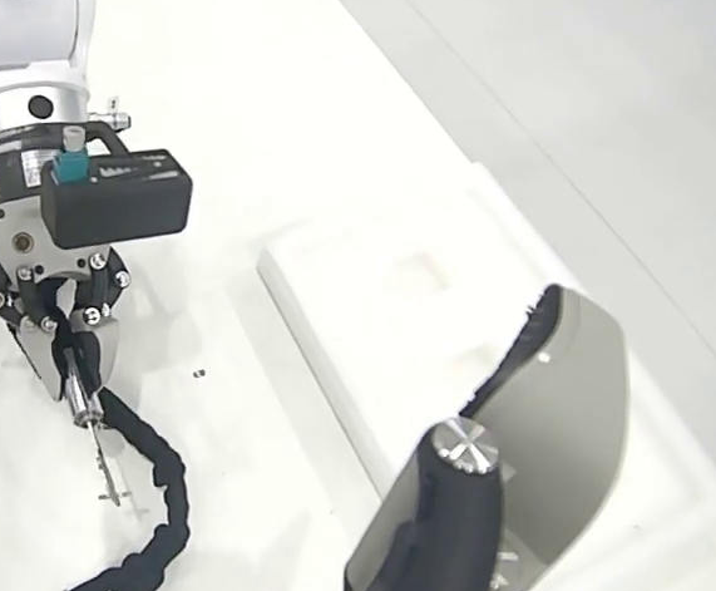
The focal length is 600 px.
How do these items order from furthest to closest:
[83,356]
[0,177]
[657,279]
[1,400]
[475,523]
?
[657,279] > [1,400] > [83,356] > [0,177] > [475,523]

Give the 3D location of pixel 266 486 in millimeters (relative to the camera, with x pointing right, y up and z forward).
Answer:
(-66, -138, 439)

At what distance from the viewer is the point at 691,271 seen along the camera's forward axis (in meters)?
1.45

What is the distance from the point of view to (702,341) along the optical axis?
137.5cm

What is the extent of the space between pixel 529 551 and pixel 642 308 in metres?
1.39

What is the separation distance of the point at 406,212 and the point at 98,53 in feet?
1.17

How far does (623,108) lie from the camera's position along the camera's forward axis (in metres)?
1.64

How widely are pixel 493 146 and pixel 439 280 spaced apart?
3.527 feet

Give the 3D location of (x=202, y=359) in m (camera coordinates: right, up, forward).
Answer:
(-0.121, -0.050, 0.465)

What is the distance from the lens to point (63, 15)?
301 millimetres

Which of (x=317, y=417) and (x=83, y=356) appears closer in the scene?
(x=83, y=356)

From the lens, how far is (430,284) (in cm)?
51.3

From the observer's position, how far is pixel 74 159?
9.45 inches

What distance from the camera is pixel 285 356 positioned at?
19.05 inches

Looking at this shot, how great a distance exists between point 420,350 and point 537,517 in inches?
15.37

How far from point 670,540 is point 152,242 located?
0.44 meters

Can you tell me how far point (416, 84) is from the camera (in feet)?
5.11

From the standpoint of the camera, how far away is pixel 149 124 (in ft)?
1.79

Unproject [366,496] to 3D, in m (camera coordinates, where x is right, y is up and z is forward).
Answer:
(0.005, -0.144, 0.456)

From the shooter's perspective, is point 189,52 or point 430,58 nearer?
point 189,52

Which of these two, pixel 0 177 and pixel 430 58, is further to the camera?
pixel 430 58

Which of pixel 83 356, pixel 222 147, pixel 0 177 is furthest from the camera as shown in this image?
pixel 222 147

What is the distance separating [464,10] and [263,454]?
5.229 feet
